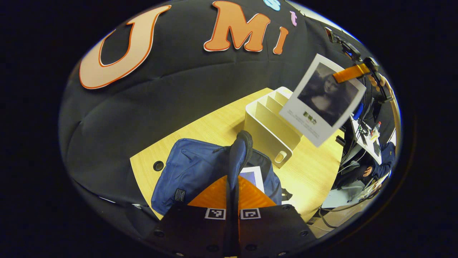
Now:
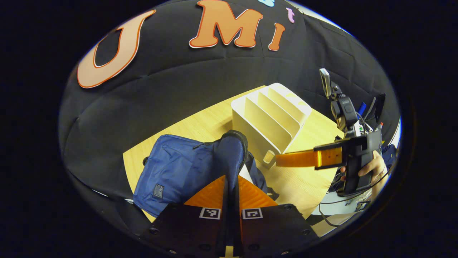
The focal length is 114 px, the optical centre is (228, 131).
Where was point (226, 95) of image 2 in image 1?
[233, 98]
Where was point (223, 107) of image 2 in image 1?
[231, 110]
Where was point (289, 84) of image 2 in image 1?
[290, 87]
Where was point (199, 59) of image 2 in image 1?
[211, 62]
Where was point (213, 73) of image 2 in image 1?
[223, 76]
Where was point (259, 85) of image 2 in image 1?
[263, 88]
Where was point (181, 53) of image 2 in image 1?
[195, 55]
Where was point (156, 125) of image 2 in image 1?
[166, 128]
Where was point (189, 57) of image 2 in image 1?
[202, 60]
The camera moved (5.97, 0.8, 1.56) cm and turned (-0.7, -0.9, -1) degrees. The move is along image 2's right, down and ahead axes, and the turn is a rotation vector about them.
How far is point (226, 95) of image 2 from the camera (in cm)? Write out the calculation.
Same point in image 1: (233, 98)
Lens distortion: too large to triangulate
Depth by eye ≈ 68.7 cm
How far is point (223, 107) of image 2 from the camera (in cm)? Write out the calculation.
Same point in image 1: (231, 110)
Lens distortion: small
Without the rotation = (231, 110) rotated by (0.7, 0.9, 1) degrees = (233, 109)
Parallax in x = 233 - 223 = 10 px
Pixels from centre = 233 - 228 = 5 px
Depth = (focal length * move right - pixels from centre * move ahead) / parallax = (114 * 5.97 - 5 * 1.56) / 10 = (680.58 - 7.8) / 10 = 672.78 / 10 = 67.3 cm
